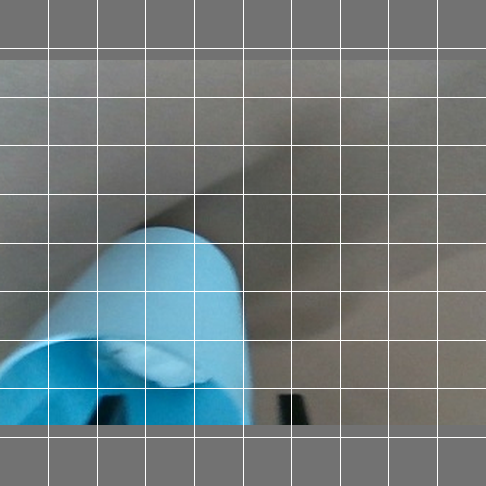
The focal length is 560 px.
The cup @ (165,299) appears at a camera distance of 16.2cm.
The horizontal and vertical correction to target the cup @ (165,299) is 1.0cm to the left and 3.6cm up.
